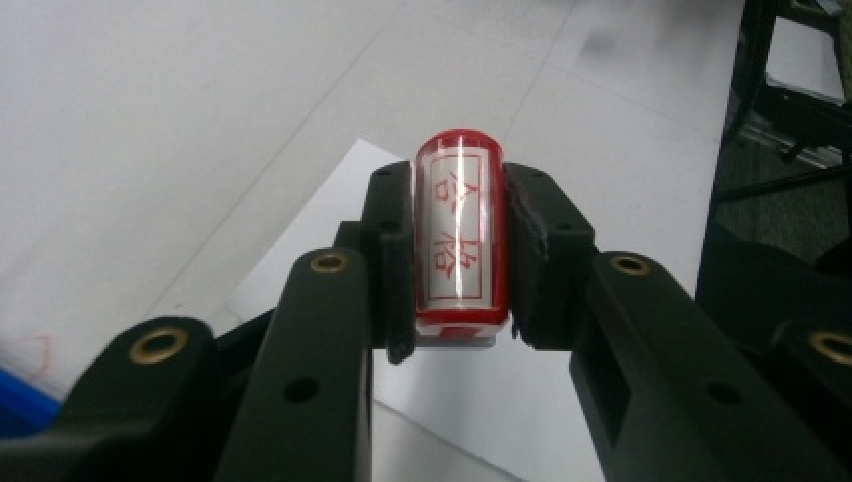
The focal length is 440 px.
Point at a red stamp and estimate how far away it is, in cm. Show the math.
Location: (459, 235)
Opposite edges: (460, 129), (460, 342)
Size in the image = 342 − 129 = 213 px
Actual size ≈ 5.2 cm
Depth = focal length × actual size / size in the image = 440 × 5.2 / 213 = 10.7 cm
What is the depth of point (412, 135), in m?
0.216
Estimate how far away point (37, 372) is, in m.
0.150
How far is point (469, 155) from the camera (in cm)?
10.5
